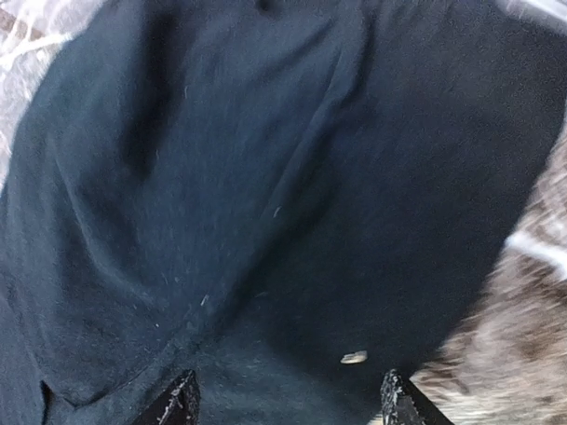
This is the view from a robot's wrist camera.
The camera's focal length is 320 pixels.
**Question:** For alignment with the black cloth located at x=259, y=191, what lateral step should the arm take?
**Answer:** left by 1.3 centimeters

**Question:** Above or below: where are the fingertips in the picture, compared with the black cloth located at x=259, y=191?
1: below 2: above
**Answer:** 1

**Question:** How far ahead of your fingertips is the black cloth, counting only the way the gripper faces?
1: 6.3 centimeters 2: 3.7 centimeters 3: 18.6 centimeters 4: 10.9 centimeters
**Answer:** 1

